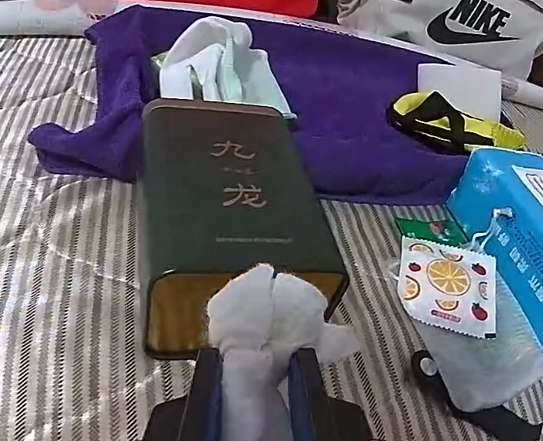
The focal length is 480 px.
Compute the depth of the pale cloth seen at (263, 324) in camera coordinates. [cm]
12.9

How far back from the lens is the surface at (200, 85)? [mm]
296

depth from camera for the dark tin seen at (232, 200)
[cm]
19.5

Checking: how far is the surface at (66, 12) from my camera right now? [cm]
38.1

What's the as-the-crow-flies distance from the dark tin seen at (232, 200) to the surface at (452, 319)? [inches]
5.7

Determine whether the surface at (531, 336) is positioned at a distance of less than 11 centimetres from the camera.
Nope

